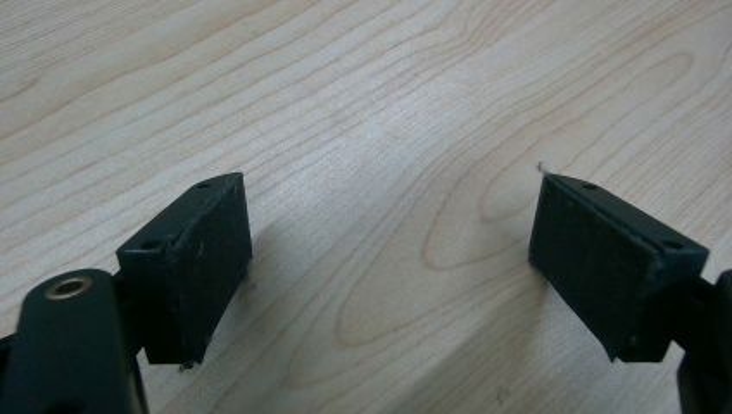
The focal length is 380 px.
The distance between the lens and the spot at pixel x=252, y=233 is 0.104 m.
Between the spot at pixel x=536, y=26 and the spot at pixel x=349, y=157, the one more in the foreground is the spot at pixel x=349, y=157.
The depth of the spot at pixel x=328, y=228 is 0.105 m.
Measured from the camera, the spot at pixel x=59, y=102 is 0.121 m away.
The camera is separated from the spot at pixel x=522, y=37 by 0.137 m.
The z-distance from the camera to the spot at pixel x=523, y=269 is 0.101 m.
